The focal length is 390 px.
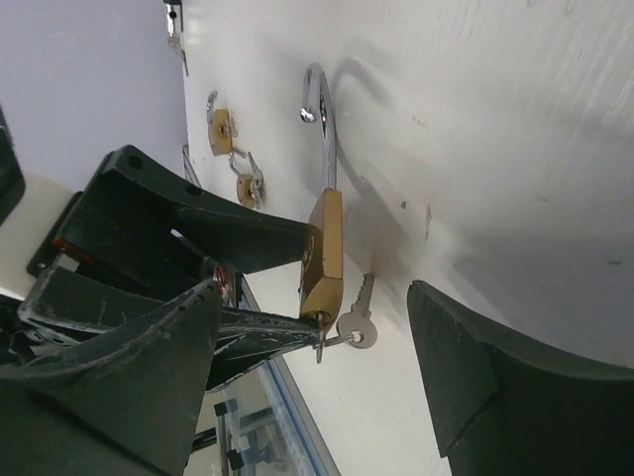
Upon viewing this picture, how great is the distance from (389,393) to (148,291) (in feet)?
0.459

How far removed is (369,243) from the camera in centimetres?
20.5

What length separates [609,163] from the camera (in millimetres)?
96

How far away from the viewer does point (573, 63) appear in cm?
9.9

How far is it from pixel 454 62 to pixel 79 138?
0.748 m

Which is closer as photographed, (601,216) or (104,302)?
(601,216)

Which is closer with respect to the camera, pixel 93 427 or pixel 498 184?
pixel 93 427

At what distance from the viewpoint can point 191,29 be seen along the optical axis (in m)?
0.522

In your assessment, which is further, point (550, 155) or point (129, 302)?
point (129, 302)

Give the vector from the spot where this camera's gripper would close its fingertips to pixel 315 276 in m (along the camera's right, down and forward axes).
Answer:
(0.000, -0.003, 0.015)

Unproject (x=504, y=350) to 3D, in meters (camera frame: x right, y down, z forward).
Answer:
(0.039, 0.023, 0.079)

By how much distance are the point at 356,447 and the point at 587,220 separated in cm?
22.2

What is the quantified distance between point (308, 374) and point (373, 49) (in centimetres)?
25.1

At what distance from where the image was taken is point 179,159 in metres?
0.793

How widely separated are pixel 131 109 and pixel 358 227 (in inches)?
25.78

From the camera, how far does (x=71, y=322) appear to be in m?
0.149

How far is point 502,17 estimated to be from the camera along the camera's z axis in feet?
0.376

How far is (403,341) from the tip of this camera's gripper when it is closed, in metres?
0.068

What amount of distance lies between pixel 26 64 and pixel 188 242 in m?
0.591

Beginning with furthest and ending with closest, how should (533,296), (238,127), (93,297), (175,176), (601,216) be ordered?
(238,127) > (175,176) > (93,297) > (533,296) > (601,216)

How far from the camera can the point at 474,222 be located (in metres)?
0.138

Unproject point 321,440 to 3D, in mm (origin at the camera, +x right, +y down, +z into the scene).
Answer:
(3, 172, 330)

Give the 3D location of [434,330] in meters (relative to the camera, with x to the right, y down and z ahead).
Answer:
(0.035, 0.027, 0.117)

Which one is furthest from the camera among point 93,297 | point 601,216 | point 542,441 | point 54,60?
point 54,60

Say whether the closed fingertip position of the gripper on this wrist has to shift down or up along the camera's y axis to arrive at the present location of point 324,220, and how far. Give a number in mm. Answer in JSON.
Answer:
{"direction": "up", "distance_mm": 27}

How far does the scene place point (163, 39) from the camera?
662 millimetres

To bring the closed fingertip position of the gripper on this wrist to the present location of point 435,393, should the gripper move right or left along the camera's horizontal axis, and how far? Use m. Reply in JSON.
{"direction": "right", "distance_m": 0.037}
